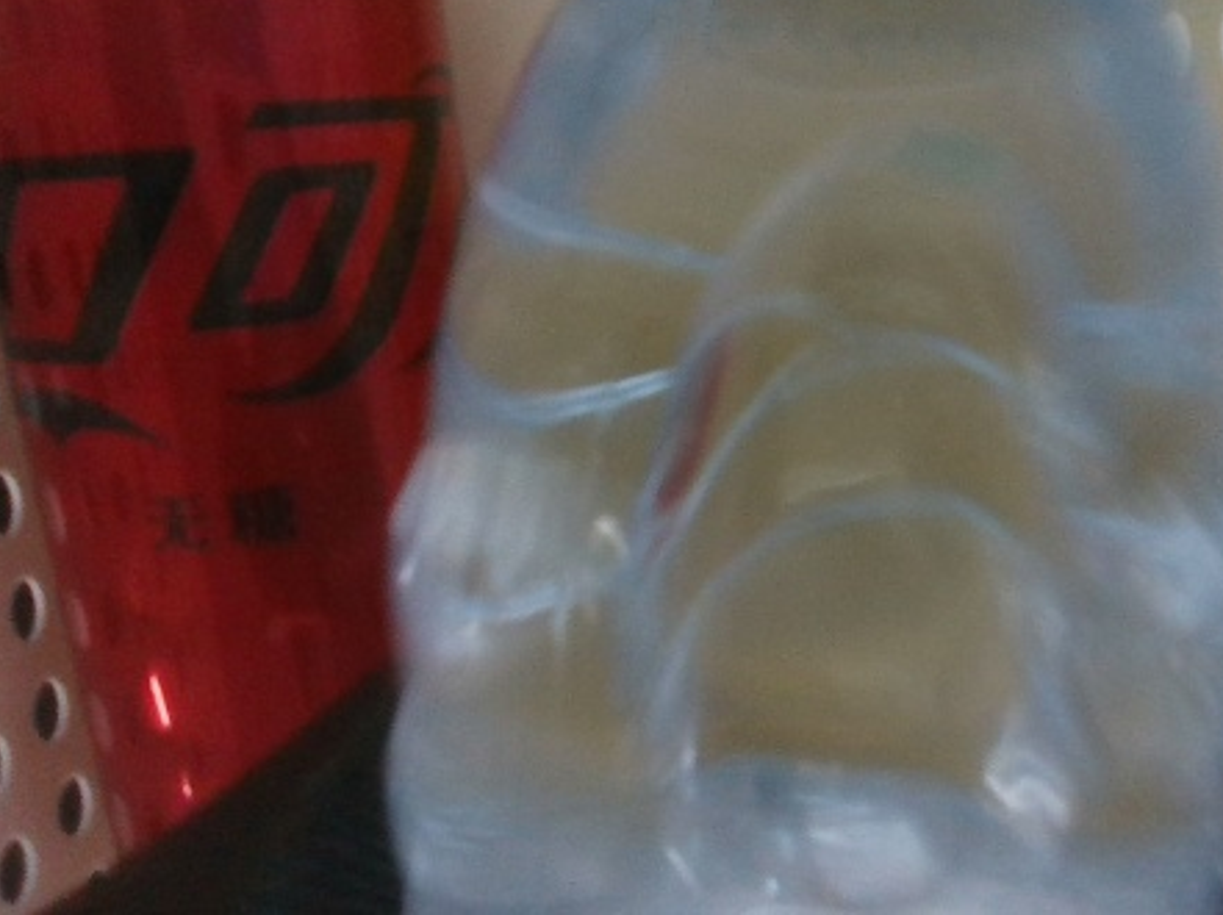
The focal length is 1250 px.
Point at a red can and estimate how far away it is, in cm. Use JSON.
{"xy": [181, 334], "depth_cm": 16.4}
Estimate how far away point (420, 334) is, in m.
0.173
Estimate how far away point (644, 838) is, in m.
0.129
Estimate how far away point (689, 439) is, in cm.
19.0
